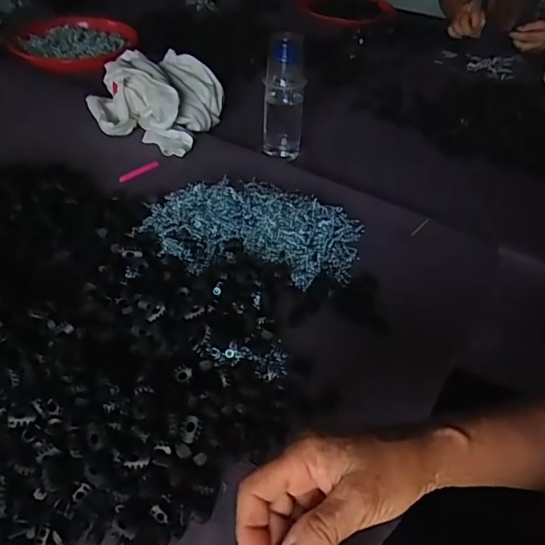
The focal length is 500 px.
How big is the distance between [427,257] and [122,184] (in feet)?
1.394

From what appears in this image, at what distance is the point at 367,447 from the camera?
0.958 ft

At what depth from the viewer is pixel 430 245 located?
650 millimetres

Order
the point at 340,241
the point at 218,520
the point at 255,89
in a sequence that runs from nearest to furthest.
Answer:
the point at 218,520, the point at 340,241, the point at 255,89

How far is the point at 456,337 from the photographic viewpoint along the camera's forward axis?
2.277 ft

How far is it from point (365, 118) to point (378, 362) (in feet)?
1.834

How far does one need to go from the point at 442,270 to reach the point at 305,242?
7.67 inches

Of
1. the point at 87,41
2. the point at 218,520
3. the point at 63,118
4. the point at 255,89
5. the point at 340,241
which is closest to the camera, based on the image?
the point at 218,520

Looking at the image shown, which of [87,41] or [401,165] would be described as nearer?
[401,165]

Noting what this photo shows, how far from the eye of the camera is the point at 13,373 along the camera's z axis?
447 millimetres

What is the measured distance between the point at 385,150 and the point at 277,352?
0.511m

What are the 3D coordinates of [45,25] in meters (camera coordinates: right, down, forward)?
(-0.501, -0.544, 1.106)

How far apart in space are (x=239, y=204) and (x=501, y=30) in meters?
0.947

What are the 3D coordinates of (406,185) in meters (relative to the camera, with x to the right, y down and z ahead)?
(0.227, -0.148, 0.840)

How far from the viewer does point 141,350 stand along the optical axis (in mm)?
463

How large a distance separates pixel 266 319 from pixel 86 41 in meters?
0.902

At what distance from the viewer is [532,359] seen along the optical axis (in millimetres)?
685

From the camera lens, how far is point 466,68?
3.619 ft

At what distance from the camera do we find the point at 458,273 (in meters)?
0.659

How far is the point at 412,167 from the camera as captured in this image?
33.72 inches

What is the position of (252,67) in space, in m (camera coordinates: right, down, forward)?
(-0.044, -0.444, 1.077)

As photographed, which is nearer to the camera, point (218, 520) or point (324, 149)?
point (218, 520)

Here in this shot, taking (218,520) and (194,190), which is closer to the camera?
(218,520)
